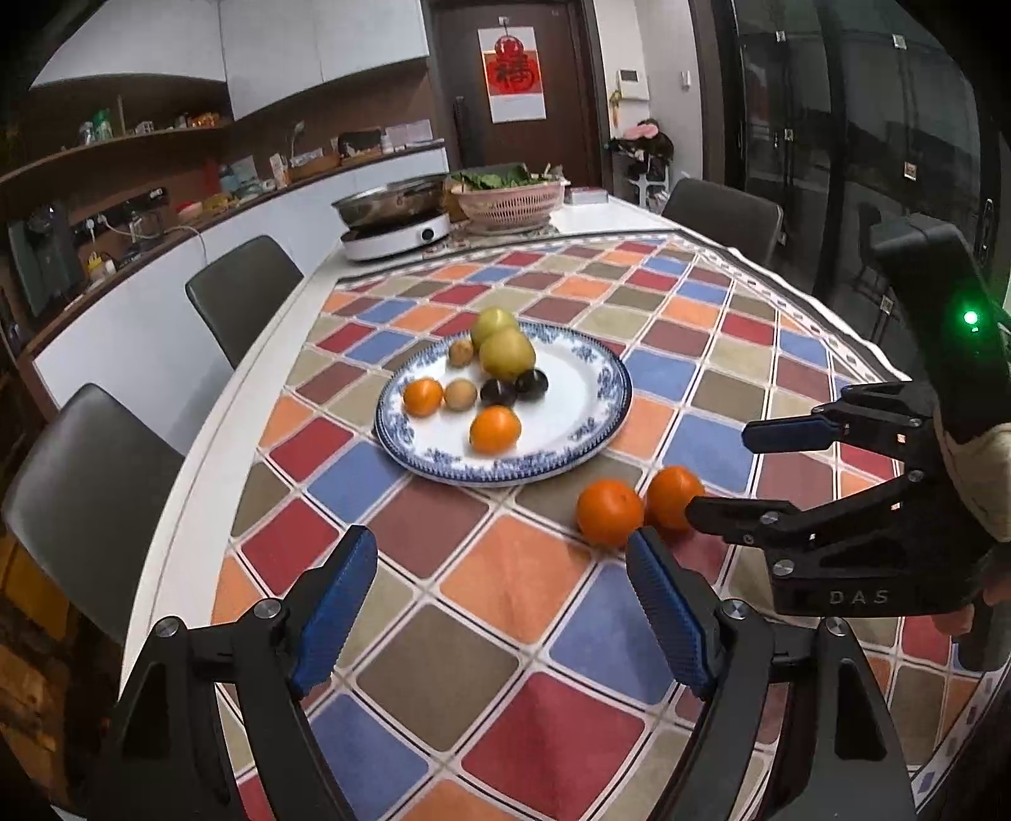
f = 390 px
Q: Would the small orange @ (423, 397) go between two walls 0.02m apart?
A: no
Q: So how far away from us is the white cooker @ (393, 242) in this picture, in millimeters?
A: approx. 686mm
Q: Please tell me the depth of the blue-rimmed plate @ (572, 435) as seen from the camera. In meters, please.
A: approx. 0.280m
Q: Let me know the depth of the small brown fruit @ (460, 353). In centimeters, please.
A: approx. 36.5cm
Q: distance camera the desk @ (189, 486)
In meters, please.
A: approx. 0.306m
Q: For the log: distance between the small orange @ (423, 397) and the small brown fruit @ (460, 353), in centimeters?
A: approx. 7.2cm
